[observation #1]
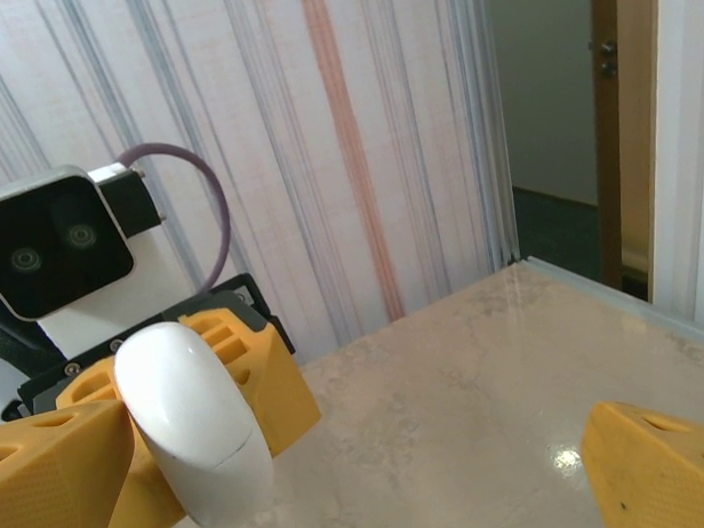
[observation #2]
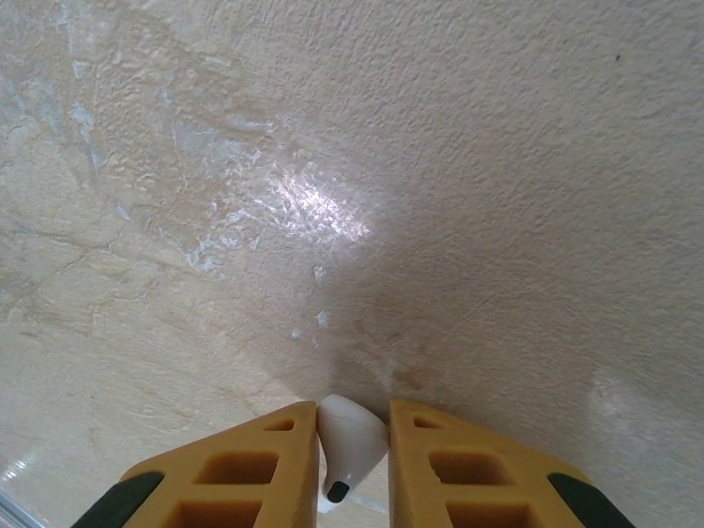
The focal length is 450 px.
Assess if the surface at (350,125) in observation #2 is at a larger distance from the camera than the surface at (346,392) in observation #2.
No.

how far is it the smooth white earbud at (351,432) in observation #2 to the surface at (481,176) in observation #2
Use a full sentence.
As the crow flies, the smooth white earbud at (351,432) in observation #2 to the surface at (481,176) in observation #2 is 0.054 m.

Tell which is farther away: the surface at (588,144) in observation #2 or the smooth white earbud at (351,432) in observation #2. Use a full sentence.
Between the surface at (588,144) in observation #2 and the smooth white earbud at (351,432) in observation #2, the more distant from the lens is the smooth white earbud at (351,432) in observation #2.

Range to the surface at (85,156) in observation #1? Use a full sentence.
Looking through the camera, the surface at (85,156) in observation #1 is about 0.585 m away.

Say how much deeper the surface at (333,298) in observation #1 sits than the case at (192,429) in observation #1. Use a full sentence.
The depth of the surface at (333,298) in observation #1 exceeds that of the case at (192,429) in observation #1 by 0.695 m.

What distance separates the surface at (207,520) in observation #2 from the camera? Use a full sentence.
The depth at the surface at (207,520) in observation #2 is 0.061 m.

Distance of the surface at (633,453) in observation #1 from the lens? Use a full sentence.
In camera coordinates, the surface at (633,453) in observation #1 has a depth of 0.078 m.

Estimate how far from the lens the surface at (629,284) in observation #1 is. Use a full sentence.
The distance from the camera to the surface at (629,284) in observation #1 is 0.732 m.

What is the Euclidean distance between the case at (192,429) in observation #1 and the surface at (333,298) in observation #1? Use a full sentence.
The case at (192,429) in observation #1 and the surface at (333,298) in observation #1 sit about 0.696 m from each other.

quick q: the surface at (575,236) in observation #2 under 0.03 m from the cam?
No.

